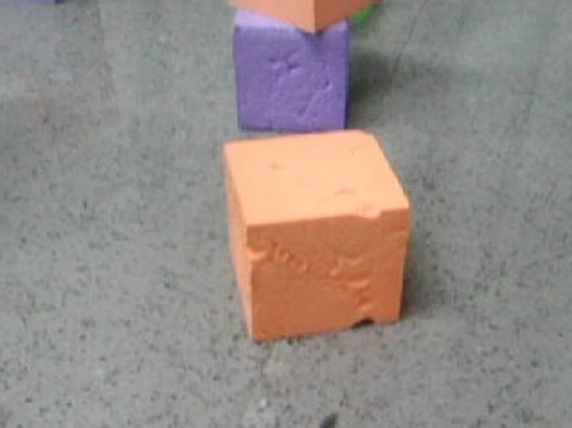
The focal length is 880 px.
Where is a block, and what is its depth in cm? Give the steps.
Position in the image: (317, 202)
Edge pixels: (309, 136), (332, 329)
Span in pixels = √((332 − 309)² + (329 − 136)²) = 194 px
True span ≈ 8.0 cm
Distance from the camera = focal length × true span ÷ span in pixels = 880 × 8.0 ÷ 194 = 36.3 cm
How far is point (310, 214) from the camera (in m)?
0.325
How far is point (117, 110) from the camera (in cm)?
50.8
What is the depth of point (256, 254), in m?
0.330
